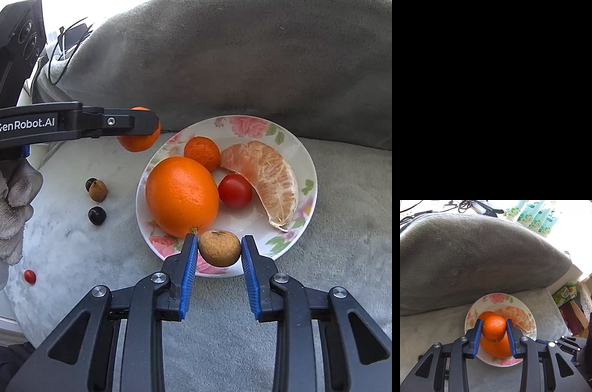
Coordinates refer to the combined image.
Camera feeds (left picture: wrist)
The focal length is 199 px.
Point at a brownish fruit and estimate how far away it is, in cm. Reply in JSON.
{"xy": [219, 247], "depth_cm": 10.9}
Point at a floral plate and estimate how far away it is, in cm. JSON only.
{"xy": [307, 167], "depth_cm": 16.9}
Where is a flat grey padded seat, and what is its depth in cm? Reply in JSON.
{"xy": [369, 219], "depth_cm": 15.3}
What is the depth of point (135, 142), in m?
0.139
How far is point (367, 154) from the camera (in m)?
0.188
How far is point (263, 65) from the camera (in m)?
0.161
